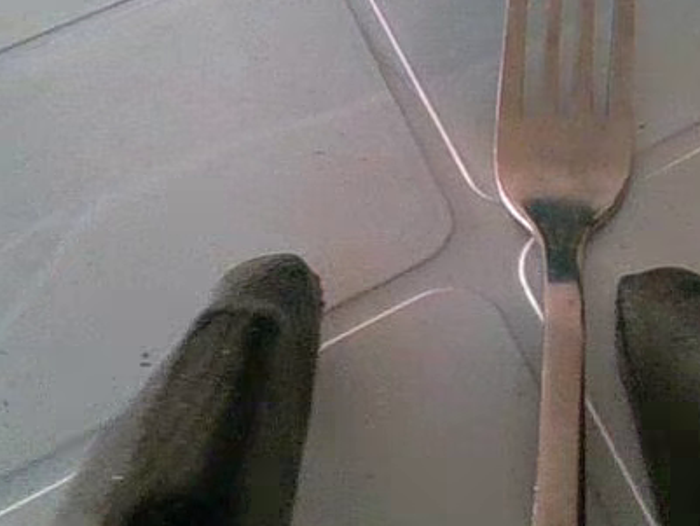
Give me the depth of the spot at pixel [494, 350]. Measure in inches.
That's 3.9 in.
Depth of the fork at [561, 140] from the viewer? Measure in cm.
The fork at [561, 140] sits about 12.0 cm away.
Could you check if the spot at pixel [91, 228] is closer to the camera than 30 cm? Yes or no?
Yes.
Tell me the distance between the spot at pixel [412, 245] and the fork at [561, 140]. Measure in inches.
1.3 in
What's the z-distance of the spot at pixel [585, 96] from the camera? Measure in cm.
Looks like 12.4 cm.
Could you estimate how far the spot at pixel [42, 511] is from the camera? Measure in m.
It's 0.099 m away.
